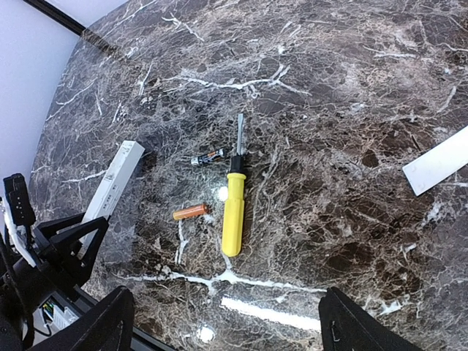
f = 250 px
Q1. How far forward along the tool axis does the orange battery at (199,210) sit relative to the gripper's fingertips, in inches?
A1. 6.4 inches

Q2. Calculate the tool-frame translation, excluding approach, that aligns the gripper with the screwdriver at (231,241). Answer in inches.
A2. right: 0.1 inches and down: 2.8 inches

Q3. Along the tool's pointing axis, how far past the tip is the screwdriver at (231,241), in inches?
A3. 4.8 inches

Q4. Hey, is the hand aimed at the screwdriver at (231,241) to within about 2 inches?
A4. no

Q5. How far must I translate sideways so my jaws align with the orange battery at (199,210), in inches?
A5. left: 1.2 inches

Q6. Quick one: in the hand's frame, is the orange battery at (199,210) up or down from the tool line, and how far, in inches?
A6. down: 2.4 inches

